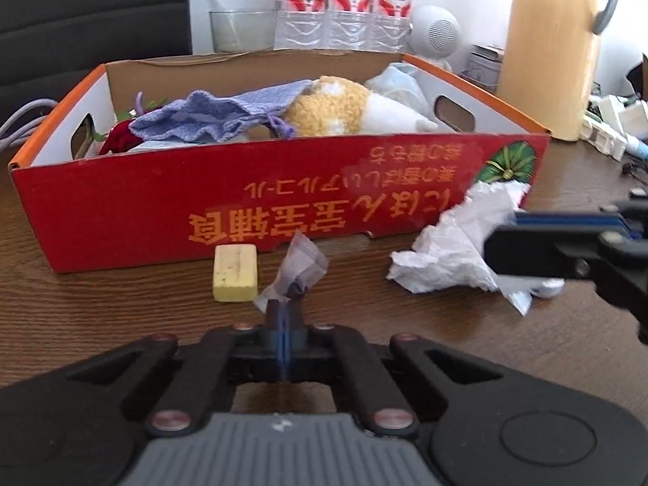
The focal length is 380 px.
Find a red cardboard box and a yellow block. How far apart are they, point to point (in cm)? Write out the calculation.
Red cardboard box: pixel (149, 207), depth ≈ 17.9 cm
Yellow block: pixel (234, 265), depth ≈ 19.0 cm
Offset in the image plane ≈ 5.0 cm
Depth offset = 19.0 - 17.9 = 1.1 cm
Distance = √(offset in the image plane² + depth offset²) = √(5.0² + 1.1²) = 5.1 cm
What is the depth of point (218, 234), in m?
0.199
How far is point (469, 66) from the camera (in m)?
0.554
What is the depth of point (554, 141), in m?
0.400
